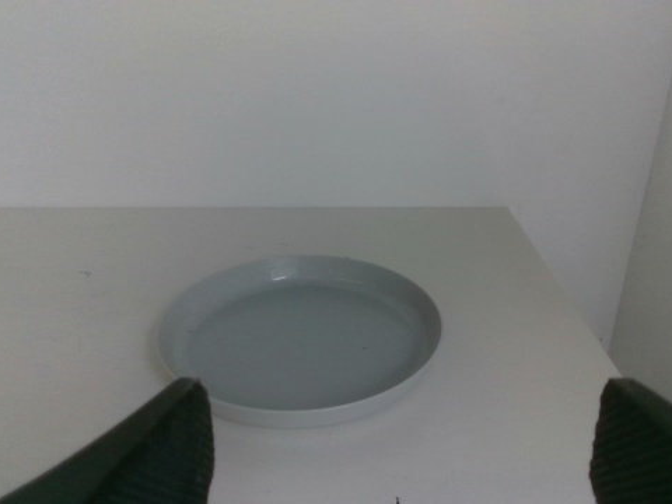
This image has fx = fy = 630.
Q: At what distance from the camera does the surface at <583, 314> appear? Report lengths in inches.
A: Maybe 28.3 inches.
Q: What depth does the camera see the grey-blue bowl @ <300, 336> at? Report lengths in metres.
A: The camera is 0.437 metres from the grey-blue bowl @ <300, 336>.
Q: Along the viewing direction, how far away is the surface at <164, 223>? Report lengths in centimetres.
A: Depth: 61.6 centimetres.
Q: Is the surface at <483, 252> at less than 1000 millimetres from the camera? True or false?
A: true
